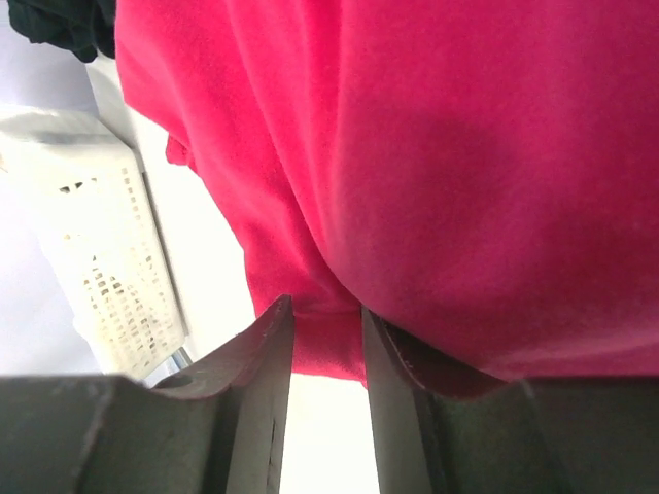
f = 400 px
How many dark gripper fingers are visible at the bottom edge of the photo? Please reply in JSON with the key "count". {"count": 2}
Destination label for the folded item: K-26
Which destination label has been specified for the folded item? The specified destination label is K-26.
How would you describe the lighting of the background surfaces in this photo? The background surfaces are brightly lit, with pale areas that appear nearly washed out.
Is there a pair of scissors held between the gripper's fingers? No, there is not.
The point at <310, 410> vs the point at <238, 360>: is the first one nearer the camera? no
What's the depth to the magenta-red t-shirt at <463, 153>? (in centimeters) approximately 8.3 centimetres
